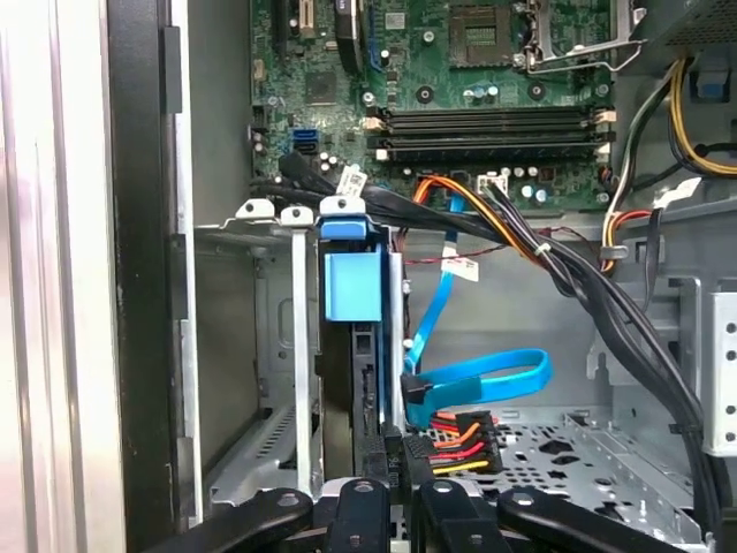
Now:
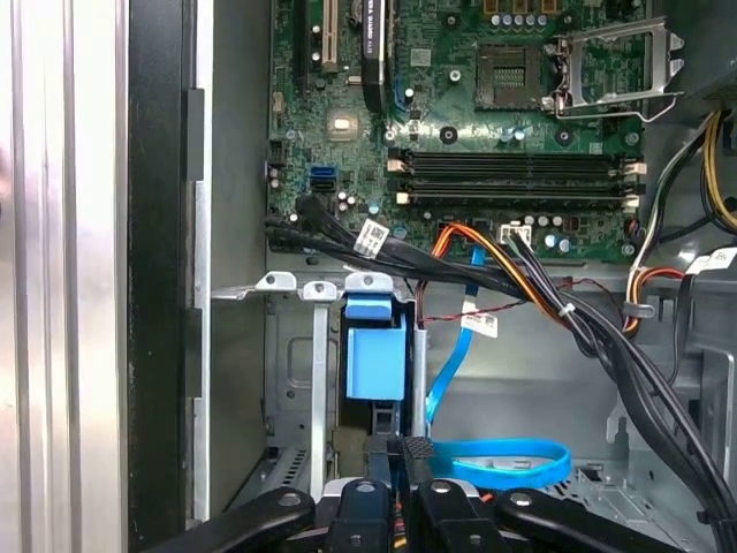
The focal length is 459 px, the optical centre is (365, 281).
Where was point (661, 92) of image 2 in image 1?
[626, 41]
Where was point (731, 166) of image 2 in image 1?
[699, 114]
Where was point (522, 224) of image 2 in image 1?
[498, 174]
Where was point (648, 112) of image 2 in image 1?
[616, 63]
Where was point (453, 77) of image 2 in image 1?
[427, 38]
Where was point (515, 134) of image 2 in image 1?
[489, 90]
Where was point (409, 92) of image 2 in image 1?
[385, 54]
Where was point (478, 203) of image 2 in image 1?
[455, 157]
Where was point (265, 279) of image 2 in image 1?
[244, 207]
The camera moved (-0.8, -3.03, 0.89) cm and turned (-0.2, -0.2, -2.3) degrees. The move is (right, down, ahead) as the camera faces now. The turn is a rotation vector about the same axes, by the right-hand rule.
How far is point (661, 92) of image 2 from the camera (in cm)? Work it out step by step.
In image 1: (626, 41)
Lens distortion: small
Corrected for the turn = (626, 41) rotated by (0.2, 0.2, 2.3) degrees = (638, 49)
Disparity in y = 49 - 92 = -43 px
Pixels from centre = 49 - 281 = -232 px
Depth = (focal length * move down - pixels from centre * move ahead) / disparity = (459 * (-3.03) - (-232) * 0.89) / (-43) = (-1390.77 - (-206.48)) / (-43) = -1184.29 / (-43) = 27.5 cm
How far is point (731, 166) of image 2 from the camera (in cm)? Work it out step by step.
In image 1: (699, 114)
Lens distortion: small
Corrected for the turn = (699, 114) rotated by (0.2, 0.2, 2.3) degrees = (708, 125)
Disparity in y = 125 - 166 = -41 px
Pixels from centre = 125 - 281 = -156 px
Depth = (focal length * move down - pixels from centre * move ahead) / disparity = (459 * (-3.03) - (-156) * 0.89) / (-41) = (-1390.77 - (-138.84)) / (-41) = -1251.93 / (-41) = 30.5 cm
